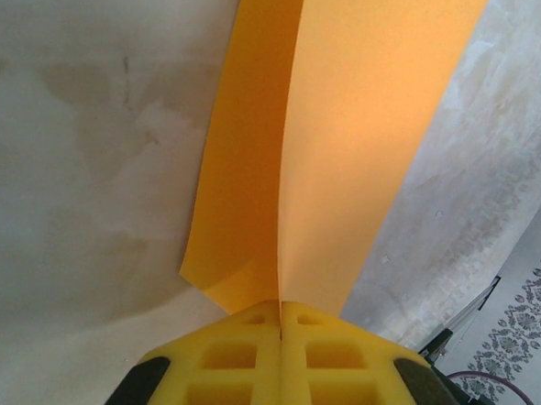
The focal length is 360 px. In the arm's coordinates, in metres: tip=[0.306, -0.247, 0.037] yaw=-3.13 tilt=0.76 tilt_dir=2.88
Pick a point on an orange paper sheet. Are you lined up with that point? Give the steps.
Orange paper sheet: pixel (344, 54)
Going straight down, the gripper lands at: (229, 269)
Gap right in the picture ≈ 0.037 m
Gap up in the picture ≈ 0.056 m
Picture right, in the arm's axes = (cos(yaw), sin(yaw)) = (cos(-3.13), sin(-3.13)) = (-1.000, -0.012)
Picture up, in the arm's axes = (-sin(yaw), cos(yaw)) = (0.012, -1.000)
Move = gap right × picture right + gap up × picture up = 0.037 × (-1.000, -0.012) + 0.056 × (0.012, -1.000) = (-0.036, -0.056) m
New position = tip + move = (0.306, -0.247) + (-0.036, -0.056) = (0.270, -0.303) m
Length of the move = √((-0.036)² + (-0.056)²) = 0.067 m
Lined up (within 0.02 m)? 0.067 ≥ 0.02, so no
